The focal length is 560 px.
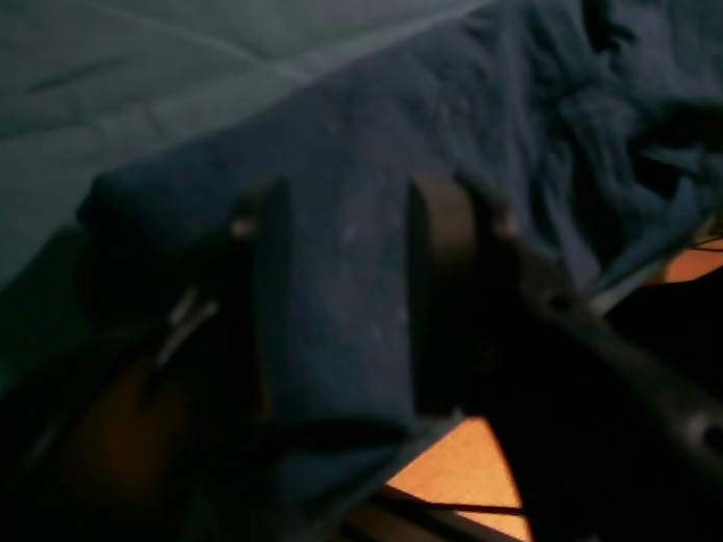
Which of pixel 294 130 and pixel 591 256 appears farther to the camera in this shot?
pixel 591 256

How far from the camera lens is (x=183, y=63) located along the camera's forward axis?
7.89 inches

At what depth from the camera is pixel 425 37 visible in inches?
8.05

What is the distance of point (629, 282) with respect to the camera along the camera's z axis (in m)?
0.27

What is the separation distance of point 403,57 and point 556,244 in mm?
98

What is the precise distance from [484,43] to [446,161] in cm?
4.9

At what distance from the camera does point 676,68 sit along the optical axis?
0.26m

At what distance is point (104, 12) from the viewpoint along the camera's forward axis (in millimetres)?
192

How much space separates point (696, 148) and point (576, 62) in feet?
0.31

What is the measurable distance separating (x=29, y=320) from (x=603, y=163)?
0.22 m

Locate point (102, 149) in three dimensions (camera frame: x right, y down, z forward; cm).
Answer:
(-8.5, -4.0, 18.6)

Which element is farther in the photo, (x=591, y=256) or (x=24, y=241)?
(x=591, y=256)

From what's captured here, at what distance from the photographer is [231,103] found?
20.6 centimetres

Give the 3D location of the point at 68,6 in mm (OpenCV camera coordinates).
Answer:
(-98, -88, 187)

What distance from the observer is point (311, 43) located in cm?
22.2

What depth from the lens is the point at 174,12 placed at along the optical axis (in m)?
0.20

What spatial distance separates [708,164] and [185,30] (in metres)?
0.25

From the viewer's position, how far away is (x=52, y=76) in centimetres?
18.3

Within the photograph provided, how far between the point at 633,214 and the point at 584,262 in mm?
32

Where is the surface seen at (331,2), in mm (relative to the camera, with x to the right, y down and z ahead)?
(-12, -110, 228)
